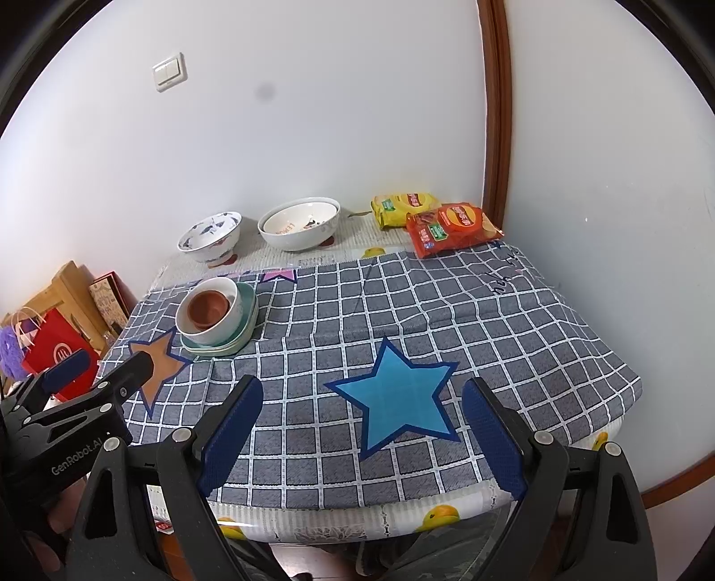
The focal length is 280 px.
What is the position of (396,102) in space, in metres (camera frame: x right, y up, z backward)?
(0.081, 0.500, -0.543)

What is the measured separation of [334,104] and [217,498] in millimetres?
782

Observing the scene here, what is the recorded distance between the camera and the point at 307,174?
64.2cm

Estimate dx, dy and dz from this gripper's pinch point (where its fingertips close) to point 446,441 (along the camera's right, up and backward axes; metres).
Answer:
(0.095, -0.121, -0.150)

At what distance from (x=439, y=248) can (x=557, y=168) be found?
34.6cm

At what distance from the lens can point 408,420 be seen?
12.05 inches

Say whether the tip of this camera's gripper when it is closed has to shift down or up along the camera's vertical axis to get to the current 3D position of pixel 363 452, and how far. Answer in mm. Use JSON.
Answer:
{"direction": "down", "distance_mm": 133}

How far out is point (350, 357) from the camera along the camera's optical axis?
1.264ft

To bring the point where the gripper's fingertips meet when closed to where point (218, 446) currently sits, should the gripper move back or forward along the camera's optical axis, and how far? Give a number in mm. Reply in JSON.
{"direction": "back", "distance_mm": 58}

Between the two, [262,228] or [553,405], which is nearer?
[553,405]

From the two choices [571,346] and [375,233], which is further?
[375,233]

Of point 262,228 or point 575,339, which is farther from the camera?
point 262,228

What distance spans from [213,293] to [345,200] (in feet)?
1.44

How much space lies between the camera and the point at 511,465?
0.216 ft

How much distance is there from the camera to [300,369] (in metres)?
0.38

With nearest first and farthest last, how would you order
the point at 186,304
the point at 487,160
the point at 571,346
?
the point at 571,346
the point at 186,304
the point at 487,160

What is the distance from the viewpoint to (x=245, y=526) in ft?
0.71

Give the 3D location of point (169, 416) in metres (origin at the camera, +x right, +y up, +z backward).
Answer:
(-0.296, -0.171, -0.318)

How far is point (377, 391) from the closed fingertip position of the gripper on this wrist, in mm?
224

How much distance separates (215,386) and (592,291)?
2.352 feet

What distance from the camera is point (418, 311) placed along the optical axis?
433 mm

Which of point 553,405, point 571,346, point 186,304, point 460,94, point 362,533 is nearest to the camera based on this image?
point 362,533

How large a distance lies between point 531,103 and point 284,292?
71.4cm

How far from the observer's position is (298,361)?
0.39m

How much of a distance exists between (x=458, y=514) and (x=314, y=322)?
0.35 metres

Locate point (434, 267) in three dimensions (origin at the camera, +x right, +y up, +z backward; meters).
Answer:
(0.135, 0.072, -0.514)

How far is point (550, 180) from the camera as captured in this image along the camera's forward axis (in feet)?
1.56
